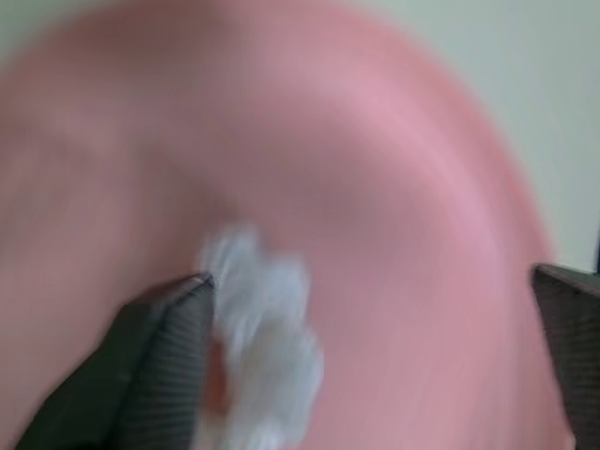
<question>So how far away from us is the surface at 471,427 in this picture?
1. 27.4 centimeters
2. 11.3 centimeters
3. 17.6 centimeters
4. 7.3 centimeters</question>
<answer>3</answer>
<question>Range to the surface at 5,362?
1. 7.1 centimeters
2. 4.5 centimeters
3. 11.3 centimeters
4. 2.8 centimeters</question>
<answer>3</answer>
<question>How far is the surface at 34,188 beyond the surface at 596,350 as seen from the camera?
1. 8.9 centimeters
2. 4.8 centimeters
3. 2.6 centimeters</question>
<answer>2</answer>
<question>is the camera less than 26 centimeters away from the surface at 201,23
1. Yes
2. No</question>
<answer>1</answer>
<question>How far away from the viewer does the surface at 379,114 sit?
1. 12.0 centimeters
2. 18.3 centimeters</question>
<answer>2</answer>
<question>What is the true 3D distance from the surface at 442,83 to the surface at 34,188?
1. 14.1 centimeters
2. 9.8 centimeters</question>
<answer>1</answer>
<question>In this picture, how far from the camera is the surface at 442,83?
1. 27.8 centimeters
2. 19.0 centimeters</question>
<answer>2</answer>
